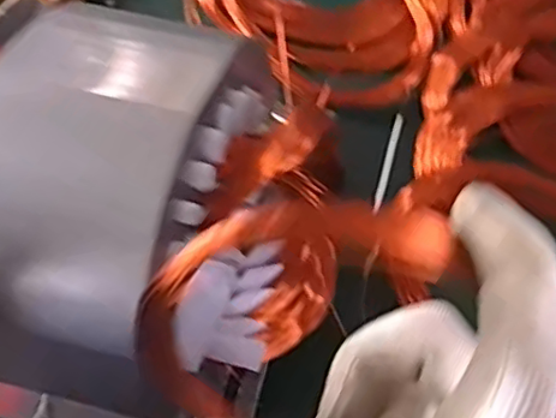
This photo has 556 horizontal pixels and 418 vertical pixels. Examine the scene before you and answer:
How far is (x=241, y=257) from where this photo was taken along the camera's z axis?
0.328m

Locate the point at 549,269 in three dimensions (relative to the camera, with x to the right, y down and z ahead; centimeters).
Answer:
(6.7, 1.5, 17.3)

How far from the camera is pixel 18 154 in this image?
234mm

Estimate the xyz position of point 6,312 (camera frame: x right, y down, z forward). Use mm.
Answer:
(-90, 34, 248)

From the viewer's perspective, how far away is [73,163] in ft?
0.787

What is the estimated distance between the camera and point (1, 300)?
0.247 metres

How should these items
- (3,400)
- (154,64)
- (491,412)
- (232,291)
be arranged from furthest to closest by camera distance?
(3,400) → (232,291) → (154,64) → (491,412)

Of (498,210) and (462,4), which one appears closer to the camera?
(498,210)

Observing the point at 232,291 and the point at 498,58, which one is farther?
the point at 498,58

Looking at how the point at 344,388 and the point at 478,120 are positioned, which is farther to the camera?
the point at 478,120

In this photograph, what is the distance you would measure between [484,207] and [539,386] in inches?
1.78

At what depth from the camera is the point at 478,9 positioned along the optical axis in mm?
438

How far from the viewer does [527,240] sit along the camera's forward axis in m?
0.174

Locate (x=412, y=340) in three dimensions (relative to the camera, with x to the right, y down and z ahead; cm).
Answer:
(3.9, 3.8, 20.7)

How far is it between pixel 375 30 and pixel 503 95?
0.096 metres

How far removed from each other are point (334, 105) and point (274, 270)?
0.416 ft

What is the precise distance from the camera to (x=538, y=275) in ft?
0.559

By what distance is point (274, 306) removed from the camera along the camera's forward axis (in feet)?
1.060

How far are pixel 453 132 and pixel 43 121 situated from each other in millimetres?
246

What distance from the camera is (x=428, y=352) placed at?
204 mm

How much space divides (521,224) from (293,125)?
0.341ft

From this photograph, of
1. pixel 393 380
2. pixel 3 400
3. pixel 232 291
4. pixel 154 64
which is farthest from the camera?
pixel 3 400
